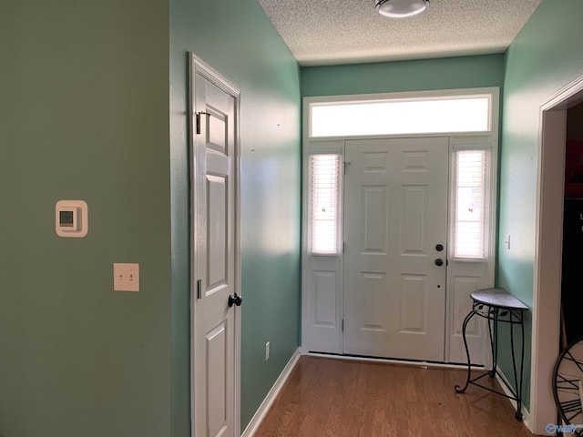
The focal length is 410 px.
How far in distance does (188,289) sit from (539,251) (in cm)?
211

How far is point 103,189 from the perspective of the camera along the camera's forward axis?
161 centimetres

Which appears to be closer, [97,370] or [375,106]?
[97,370]

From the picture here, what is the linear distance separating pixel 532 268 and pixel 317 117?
2.22m

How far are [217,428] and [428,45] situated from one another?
10.4 feet

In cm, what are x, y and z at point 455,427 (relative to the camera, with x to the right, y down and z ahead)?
(106, 136, 265)

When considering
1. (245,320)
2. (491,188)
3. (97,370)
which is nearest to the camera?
(97,370)

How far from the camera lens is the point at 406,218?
367 centimetres

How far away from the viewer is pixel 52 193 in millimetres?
1661

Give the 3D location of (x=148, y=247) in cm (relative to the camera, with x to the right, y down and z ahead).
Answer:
(-55, 11, 157)

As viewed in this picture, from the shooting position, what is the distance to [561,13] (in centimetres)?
227

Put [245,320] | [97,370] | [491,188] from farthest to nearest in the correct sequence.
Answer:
[491,188]
[245,320]
[97,370]

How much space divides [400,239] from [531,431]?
1686 millimetres

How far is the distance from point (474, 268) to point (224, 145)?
2.55 metres

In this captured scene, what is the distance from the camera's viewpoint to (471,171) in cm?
355

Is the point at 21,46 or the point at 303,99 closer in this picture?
the point at 21,46

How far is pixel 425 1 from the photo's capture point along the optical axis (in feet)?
7.36

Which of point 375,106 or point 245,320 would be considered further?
point 375,106

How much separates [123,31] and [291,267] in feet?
7.86

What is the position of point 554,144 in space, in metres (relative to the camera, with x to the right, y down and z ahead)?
(1.59, -0.45, 2.47)

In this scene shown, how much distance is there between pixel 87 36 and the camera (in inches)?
63.3

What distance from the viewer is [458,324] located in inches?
142

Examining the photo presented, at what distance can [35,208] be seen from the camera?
168 cm
